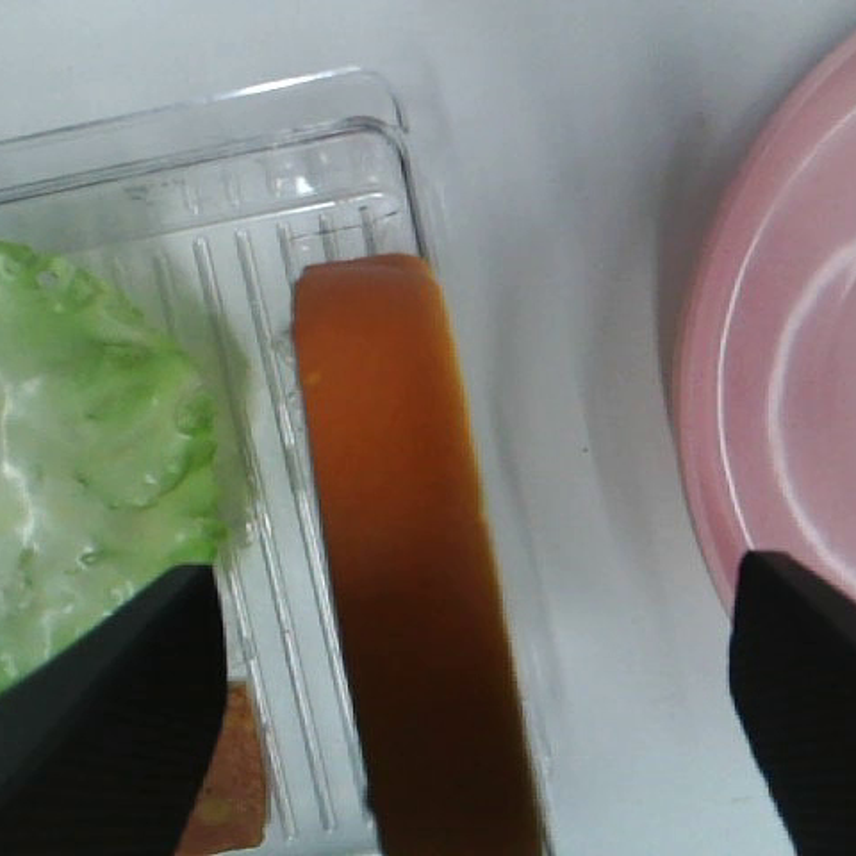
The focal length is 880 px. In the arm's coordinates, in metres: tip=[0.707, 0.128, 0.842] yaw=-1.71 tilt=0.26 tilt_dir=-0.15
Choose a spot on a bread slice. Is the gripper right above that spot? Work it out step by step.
Bread slice: pixel (412, 589)
Where the gripper would land: (470, 620)
Error right in the image ≈ -0.007 m
Error up in the image ≈ 0.013 m
Image right, in the arm's axes = (cos(yaw), sin(yaw)) = (cos(-1.71), sin(-1.71)) = (-0.139, -0.990)
Image up, in the arm's axes = (-sin(yaw), cos(yaw)) = (0.990, -0.139)
Move = error right * image right + error up * image up = -0.007 * (-0.139, -0.990) + 0.013 * (0.990, -0.139) = (0.014, 0.005) m
New position = tip + move = (0.707, 0.128) + (0.014, 0.005) = (0.721, 0.133) m
Distance to move = sqrt(0.014^2 + 0.005^2) = 0.015 m
Lined up (within 0.02 m)? 0.015 < 0.02, so yes
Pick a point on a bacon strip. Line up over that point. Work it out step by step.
Bacon strip: pixel (234, 796)
Where the gripper would land: (470, 620)
Error right in the image ≈ -0.058 m
Error up in the image ≈ -0.087 m
Image right, in the arm's axes = (cos(yaw), sin(yaw)) = (cos(-1.71), sin(-1.71)) = (-0.139, -0.990)
Image up, in the arm's axes = (-sin(yaw), cos(yaw)) = (0.990, -0.139)
Move = error right * image right + error up * image up = -0.058 * (-0.139, -0.990) + (-0.087) * (0.990, -0.139) = (-0.078, 0.070) m
New position = tip + move = (0.707, 0.128) + (-0.078, 0.070) = (0.629, 0.198) m
Distance to move = sqrt((-0.078)^2 + 0.070^2) = 0.105 m
Lined up before moving (within 0.02 m)? 0.105 >= 0.02, so no
